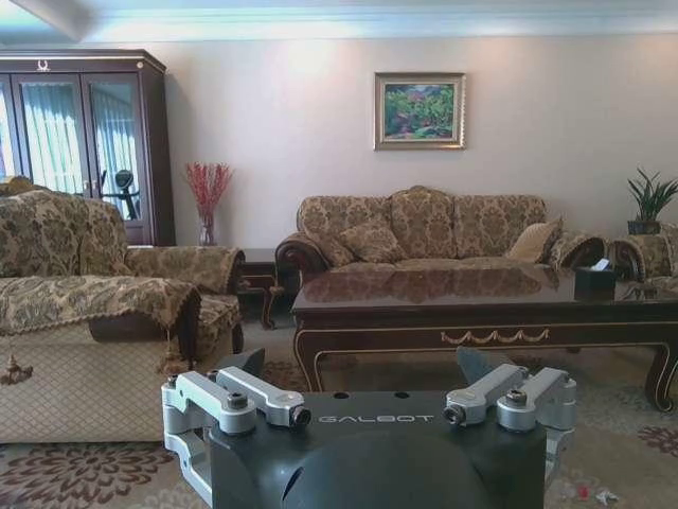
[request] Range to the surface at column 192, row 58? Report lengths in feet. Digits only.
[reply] 12
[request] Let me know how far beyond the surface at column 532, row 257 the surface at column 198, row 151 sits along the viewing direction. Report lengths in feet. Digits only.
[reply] 2
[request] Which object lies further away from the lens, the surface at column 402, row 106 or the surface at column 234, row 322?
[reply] surface at column 402, row 106
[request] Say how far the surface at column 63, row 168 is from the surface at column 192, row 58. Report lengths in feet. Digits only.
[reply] 5
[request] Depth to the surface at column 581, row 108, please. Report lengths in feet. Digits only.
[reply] 12
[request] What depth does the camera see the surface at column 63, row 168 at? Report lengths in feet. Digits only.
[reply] 11
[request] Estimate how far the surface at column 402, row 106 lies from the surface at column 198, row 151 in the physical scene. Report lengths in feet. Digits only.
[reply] 6
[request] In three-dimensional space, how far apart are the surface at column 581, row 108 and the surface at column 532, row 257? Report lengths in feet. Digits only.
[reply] 5
